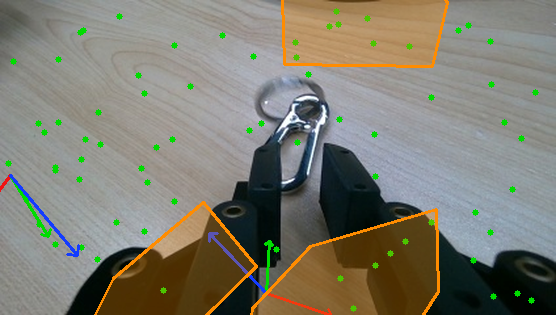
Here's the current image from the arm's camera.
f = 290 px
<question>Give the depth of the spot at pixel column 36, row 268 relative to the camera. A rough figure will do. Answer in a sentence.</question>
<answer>The depth of the spot at pixel column 36, row 268 is 12 centimetres.</answer>
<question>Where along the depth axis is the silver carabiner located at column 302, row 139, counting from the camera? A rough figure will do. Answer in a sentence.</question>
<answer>Relative to the camera, the silver carabiner located at column 302, row 139 sits at a depth of 13 centimetres.</answer>
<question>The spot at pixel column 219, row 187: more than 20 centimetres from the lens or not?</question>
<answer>no</answer>
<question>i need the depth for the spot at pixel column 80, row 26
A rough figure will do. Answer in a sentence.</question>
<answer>The estimated depth of the spot at pixel column 80, row 26 from the camera is 19 centimetres.</answer>
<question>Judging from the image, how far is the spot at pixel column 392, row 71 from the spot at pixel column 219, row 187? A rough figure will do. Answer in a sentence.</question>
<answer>The actual distance between the spot at pixel column 392, row 71 and the spot at pixel column 219, row 187 is close to 10 centimetres.</answer>
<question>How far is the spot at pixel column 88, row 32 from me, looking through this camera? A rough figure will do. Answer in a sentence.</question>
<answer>The estimated depth of the spot at pixel column 88, row 32 from the camera is 19 centimetres.</answer>
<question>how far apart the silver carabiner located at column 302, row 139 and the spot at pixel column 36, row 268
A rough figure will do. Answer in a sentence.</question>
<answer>The direct distance between the silver carabiner located at column 302, row 139 and the spot at pixel column 36, row 268 works out to 13 centimetres.</answer>
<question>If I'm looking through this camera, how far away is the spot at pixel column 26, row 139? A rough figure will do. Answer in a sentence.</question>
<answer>From the lens, the spot at pixel column 26, row 139 is about 15 centimetres away.</answer>
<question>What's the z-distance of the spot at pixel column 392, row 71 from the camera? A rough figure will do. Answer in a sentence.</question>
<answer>The distance between the lens and the spot at pixel column 392, row 71 is 14 centimetres.</answer>
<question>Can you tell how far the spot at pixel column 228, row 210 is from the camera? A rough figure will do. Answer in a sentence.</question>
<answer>The camera is separated from the spot at pixel column 228, row 210 by 7 centimetres.</answer>
